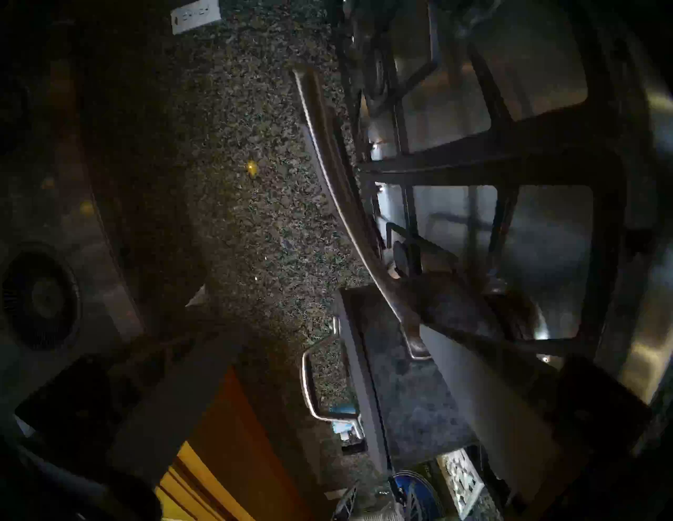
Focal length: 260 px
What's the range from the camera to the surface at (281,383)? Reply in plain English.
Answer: Roughly 71.8 centimeters.
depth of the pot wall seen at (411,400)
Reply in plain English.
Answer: About 14.2 centimeters.
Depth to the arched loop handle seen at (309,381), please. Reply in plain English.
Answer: The camera is 21.3 centimeters from the arched loop handle seen at (309,381).
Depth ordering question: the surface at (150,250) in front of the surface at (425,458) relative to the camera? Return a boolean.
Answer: false
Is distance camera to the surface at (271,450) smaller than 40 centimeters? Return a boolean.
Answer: false
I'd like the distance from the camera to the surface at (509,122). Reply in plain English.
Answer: The surface at (509,122) sits about 11.8 centimeters away.
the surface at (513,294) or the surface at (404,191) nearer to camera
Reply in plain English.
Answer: That would be the surface at (513,294).
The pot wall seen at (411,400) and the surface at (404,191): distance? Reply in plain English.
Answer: 23.6 centimeters
